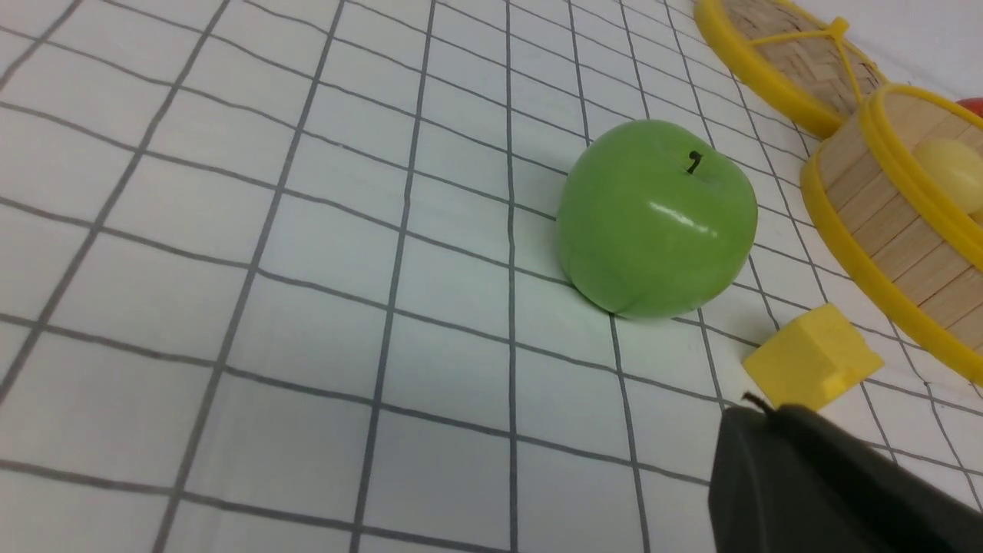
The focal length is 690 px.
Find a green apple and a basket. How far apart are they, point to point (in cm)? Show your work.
Green apple: at (656, 221), depth ≈ 25.2 cm
Basket: at (902, 239), depth ≈ 38.5 cm
Offset in the image plane ≈ 16.6 cm
Depth offset = 38.5 - 25.2 = 13.3 cm
Straight-line distance = √(offset in the image plane² + depth offset²) = √(16.6² + 13.3²) = 21.3 cm
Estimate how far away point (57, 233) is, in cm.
21.7
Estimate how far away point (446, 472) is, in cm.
21.9
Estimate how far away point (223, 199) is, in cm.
25.2
